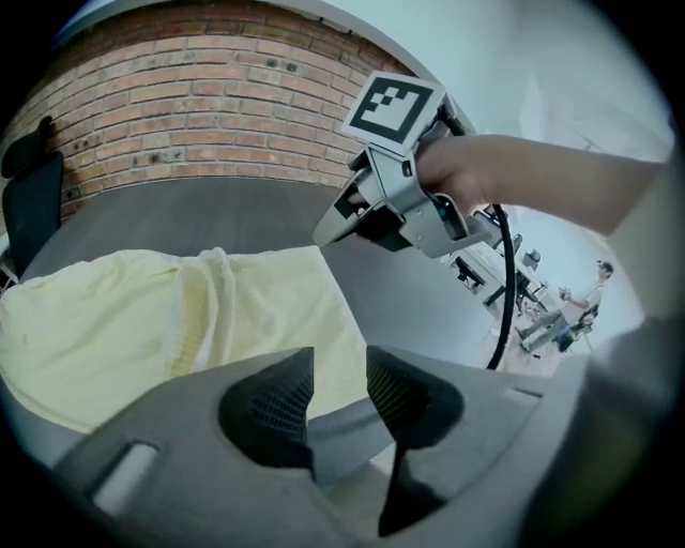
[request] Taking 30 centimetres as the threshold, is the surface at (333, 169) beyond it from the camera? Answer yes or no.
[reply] yes
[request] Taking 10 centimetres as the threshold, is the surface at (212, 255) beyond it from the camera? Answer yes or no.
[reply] yes
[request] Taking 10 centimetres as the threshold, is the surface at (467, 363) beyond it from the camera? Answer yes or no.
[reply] yes
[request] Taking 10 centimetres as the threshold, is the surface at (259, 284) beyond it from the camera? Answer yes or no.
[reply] yes
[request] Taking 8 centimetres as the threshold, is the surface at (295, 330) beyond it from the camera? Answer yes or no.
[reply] yes
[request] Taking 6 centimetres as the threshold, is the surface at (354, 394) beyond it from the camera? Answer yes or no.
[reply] yes
